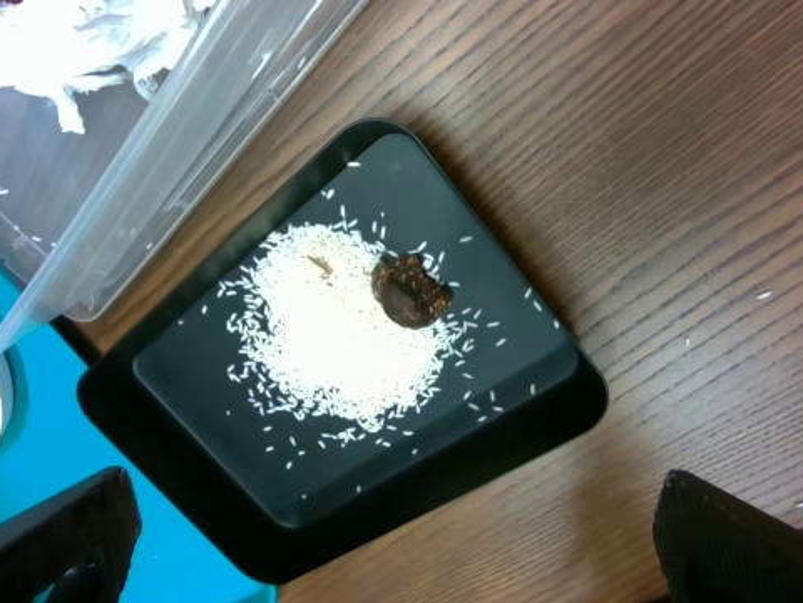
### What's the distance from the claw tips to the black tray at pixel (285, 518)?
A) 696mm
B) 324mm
B) 324mm

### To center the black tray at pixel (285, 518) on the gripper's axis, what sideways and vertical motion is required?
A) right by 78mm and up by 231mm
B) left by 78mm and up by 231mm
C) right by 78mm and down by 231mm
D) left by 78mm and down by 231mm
D) left by 78mm and down by 231mm

